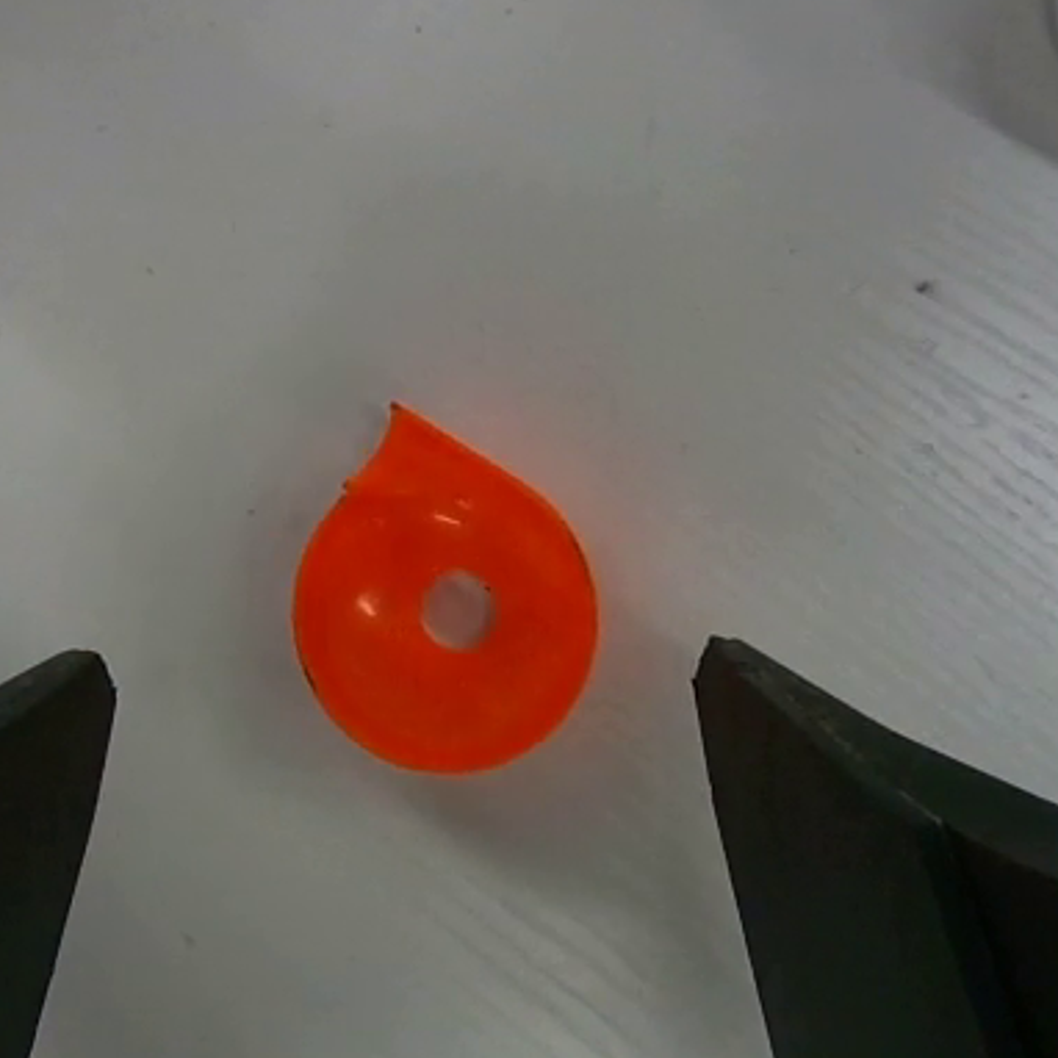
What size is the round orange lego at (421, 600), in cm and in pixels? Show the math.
Physical size ≈ 4.7 cm
Endpoints: (314, 532), (576, 698)
Size in pixels = √((576 - 314)² + (698 - 532)²) = 310 px
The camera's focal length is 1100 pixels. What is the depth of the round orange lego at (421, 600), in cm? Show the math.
Depth = focal length × physical size / size in pixels = 1100 × 4.7 / 310 = 16.7 cm
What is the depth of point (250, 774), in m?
0.193
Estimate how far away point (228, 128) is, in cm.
19.4
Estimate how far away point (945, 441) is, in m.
0.165
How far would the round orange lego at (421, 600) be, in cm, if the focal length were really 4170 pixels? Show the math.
Depth = focal length × physical size / size in pixels = 4170 × 4.7 / 310 = 63.2 cm
